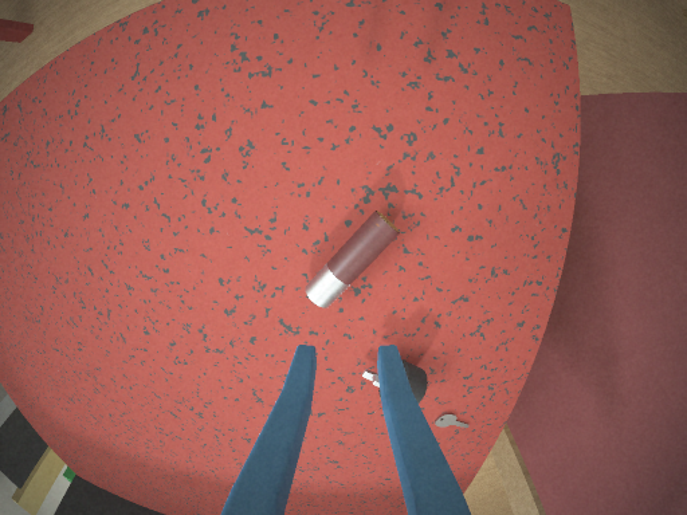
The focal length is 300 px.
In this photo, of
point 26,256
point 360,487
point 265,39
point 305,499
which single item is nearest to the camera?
point 265,39

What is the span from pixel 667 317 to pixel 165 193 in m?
0.67

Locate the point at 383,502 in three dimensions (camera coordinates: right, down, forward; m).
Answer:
(0.063, 0.391, 0.359)

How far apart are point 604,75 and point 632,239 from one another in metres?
0.92

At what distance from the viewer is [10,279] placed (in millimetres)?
216

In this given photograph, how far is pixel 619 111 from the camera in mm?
330

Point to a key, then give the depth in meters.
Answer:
(450, 420), 0.267 meters

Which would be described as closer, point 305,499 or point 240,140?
point 240,140

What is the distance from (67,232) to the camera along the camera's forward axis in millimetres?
193

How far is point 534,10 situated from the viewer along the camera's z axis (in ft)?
0.42

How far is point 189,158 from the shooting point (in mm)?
175

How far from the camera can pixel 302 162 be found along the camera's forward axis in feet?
0.58

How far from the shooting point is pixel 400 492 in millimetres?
344

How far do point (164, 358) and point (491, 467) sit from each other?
2322 mm

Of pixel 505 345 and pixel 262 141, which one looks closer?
pixel 262 141

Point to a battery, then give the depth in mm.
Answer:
(352, 259), 180 mm

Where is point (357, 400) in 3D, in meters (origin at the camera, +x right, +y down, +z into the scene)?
(0.013, 0.133, 0.255)

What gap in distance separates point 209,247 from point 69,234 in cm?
16.2

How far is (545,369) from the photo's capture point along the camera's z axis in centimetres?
62.1
